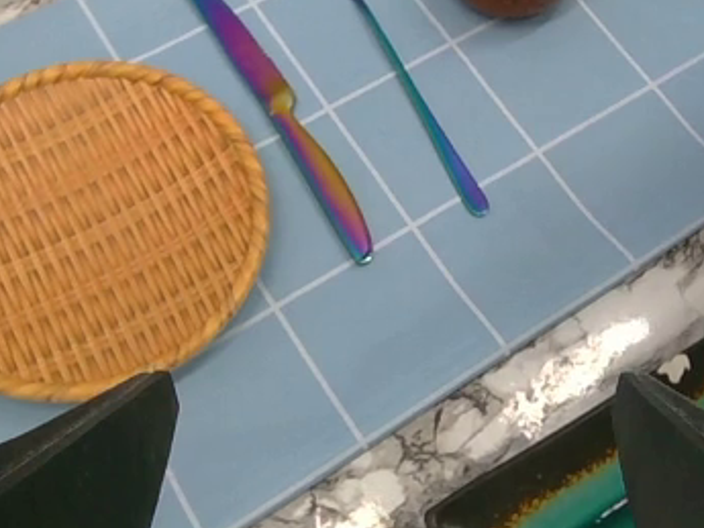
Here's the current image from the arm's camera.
- true distance pixel column 490, row 123 to pixel column 76, row 139 (centimetres): 21.7
- closer to camera (pixel column 58, row 443 vs pixel column 347, row 274): pixel column 58, row 443
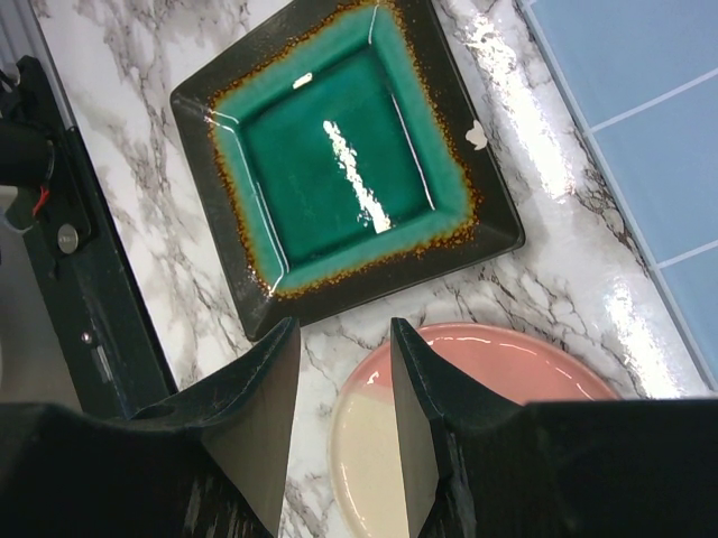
- true distance pixel column 670, row 172 to pixel column 160, row 77 (centimetres): 38.5
- closer to camera (pixel column 141, row 166 vs pixel column 562, row 154): pixel column 562, row 154
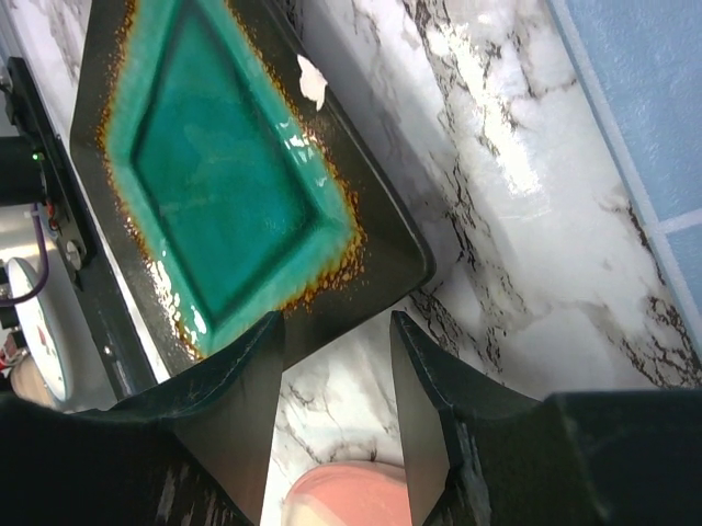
- true distance pixel column 623, row 218 to pixel column 274, row 399 (centimetres): 10.7
- closer to camera (pixel column 614, row 355 vs pixel column 318, row 207): pixel column 614, row 355
